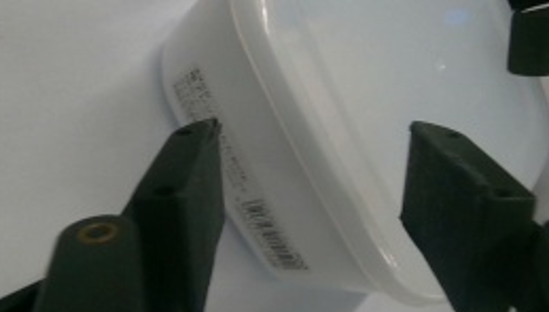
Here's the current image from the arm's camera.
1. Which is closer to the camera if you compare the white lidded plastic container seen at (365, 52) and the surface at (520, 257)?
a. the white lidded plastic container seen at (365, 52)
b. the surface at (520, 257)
b
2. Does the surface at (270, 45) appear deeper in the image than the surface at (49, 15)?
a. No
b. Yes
a
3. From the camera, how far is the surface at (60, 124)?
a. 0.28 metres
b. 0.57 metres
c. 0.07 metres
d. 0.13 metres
d
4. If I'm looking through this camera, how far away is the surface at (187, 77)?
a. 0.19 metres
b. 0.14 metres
b
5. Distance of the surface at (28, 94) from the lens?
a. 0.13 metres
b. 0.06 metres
a
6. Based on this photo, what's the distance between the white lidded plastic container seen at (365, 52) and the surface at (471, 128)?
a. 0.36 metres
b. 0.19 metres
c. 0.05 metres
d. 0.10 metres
c
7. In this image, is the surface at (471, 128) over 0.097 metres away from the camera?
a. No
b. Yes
b
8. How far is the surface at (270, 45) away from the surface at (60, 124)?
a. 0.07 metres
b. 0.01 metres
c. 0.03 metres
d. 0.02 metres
a
